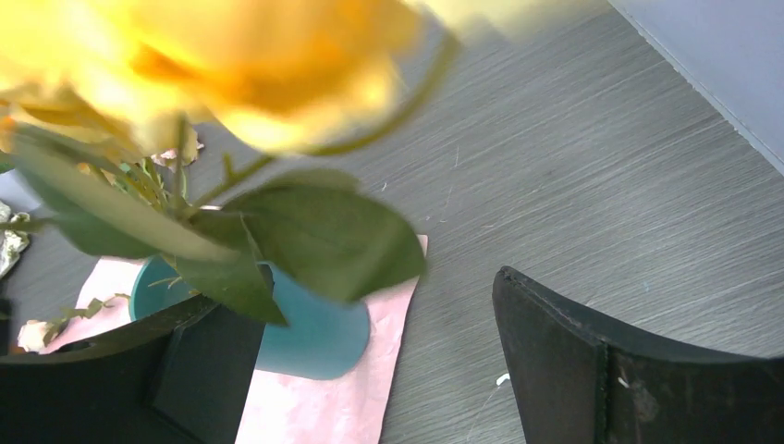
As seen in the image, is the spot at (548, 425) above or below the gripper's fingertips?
below
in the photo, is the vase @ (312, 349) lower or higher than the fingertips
lower
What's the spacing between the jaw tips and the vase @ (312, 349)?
8.0 inches
